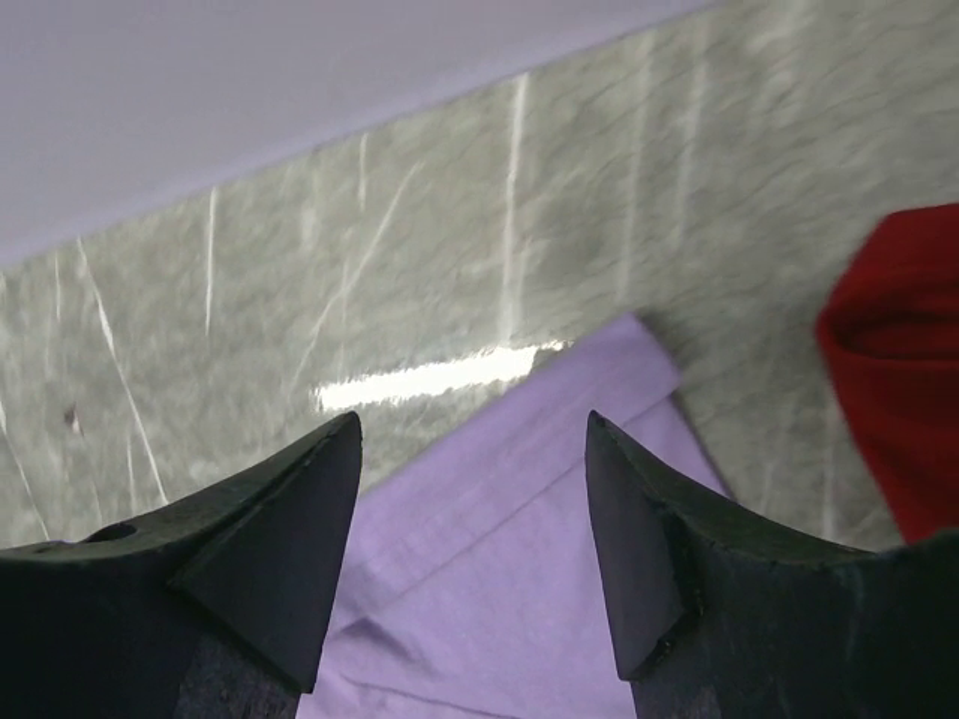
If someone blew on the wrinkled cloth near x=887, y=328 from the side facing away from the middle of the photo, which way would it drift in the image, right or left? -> left
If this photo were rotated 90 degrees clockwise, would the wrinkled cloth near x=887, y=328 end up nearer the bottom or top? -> bottom
